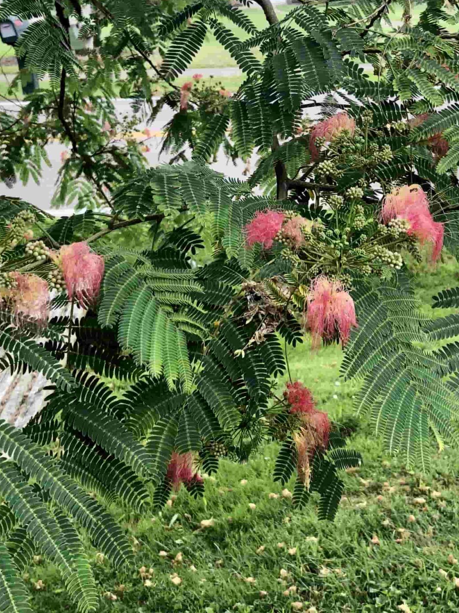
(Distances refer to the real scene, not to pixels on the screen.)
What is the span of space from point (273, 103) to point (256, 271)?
1.48ft

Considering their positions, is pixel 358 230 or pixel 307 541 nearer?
pixel 358 230

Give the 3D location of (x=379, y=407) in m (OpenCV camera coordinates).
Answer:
(0.27, 0.18, 1.68)

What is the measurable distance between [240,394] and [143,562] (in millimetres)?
2111

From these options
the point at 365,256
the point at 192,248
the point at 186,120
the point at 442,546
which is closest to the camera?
the point at 365,256

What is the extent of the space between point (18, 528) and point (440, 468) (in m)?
2.73

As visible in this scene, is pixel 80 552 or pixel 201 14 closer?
pixel 80 552

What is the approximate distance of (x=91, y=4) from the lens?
276 cm

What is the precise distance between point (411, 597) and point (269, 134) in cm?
206

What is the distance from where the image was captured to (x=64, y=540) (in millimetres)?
1614

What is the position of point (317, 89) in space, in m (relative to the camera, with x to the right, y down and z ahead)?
(0.18, -0.44, 1.90)

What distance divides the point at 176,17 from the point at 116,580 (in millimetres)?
2279

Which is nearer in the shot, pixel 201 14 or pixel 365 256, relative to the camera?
pixel 365 256

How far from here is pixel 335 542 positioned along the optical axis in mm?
3750

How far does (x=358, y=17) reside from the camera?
213 cm

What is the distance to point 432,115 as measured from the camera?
6.29 feet

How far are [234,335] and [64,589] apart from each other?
2292 millimetres

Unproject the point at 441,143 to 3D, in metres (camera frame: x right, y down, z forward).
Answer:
(0.45, -0.35, 1.99)

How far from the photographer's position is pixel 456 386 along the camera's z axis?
180cm

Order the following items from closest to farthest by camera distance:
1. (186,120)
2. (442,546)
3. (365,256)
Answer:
(365,256), (186,120), (442,546)

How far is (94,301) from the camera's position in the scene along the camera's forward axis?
65.8 inches

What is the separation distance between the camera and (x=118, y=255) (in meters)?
1.75

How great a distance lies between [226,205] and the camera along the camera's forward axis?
187 centimetres
